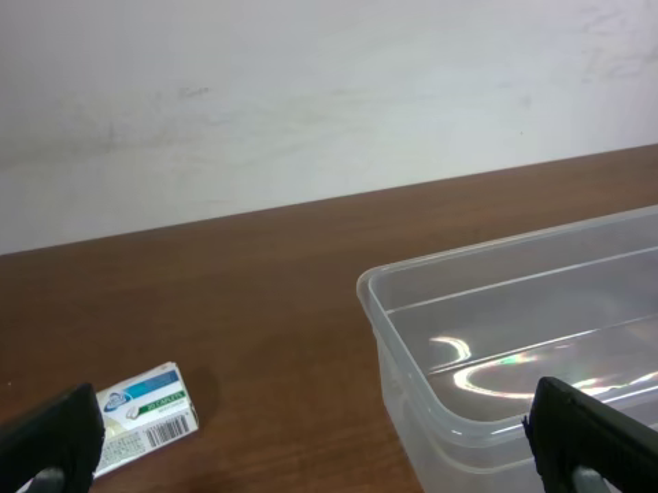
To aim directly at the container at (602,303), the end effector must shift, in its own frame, down.
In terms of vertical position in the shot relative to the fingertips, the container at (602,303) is further up.
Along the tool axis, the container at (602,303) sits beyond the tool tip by 21.2 centimetres.
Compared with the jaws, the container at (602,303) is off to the right.
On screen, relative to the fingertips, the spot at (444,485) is lower.
